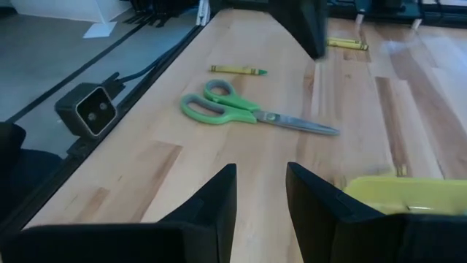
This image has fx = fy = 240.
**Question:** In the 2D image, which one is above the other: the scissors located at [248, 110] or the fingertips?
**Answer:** the scissors located at [248, 110]

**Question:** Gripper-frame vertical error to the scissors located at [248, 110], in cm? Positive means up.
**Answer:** -2.2

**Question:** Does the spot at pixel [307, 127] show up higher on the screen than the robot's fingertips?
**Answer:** yep

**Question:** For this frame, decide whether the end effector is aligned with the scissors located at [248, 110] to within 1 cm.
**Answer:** nope

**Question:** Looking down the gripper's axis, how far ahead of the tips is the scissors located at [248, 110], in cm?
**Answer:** 18.5

